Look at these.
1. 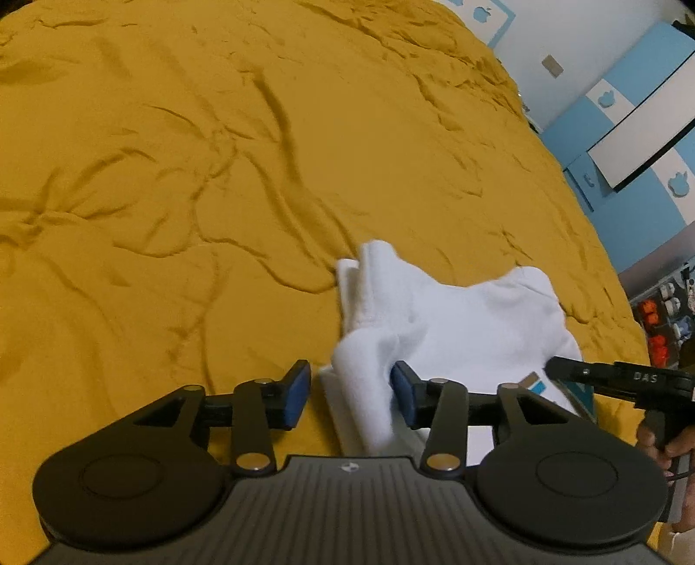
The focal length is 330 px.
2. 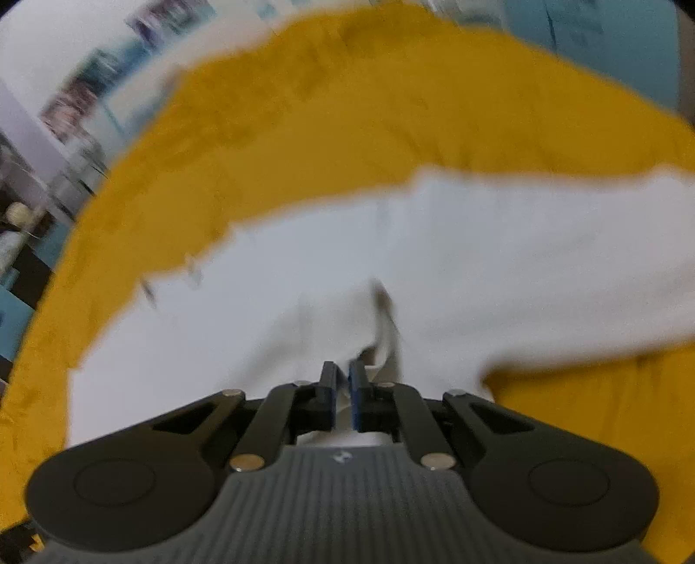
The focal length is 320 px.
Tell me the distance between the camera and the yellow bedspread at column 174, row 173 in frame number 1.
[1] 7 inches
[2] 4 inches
[1] 7 inches
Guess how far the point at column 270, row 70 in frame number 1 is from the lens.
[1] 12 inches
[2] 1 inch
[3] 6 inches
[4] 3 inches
[1] 12 inches
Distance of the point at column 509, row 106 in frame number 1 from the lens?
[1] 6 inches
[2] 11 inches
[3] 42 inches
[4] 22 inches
[3] 42 inches
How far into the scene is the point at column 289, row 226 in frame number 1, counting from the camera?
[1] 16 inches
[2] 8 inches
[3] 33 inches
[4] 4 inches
[2] 8 inches
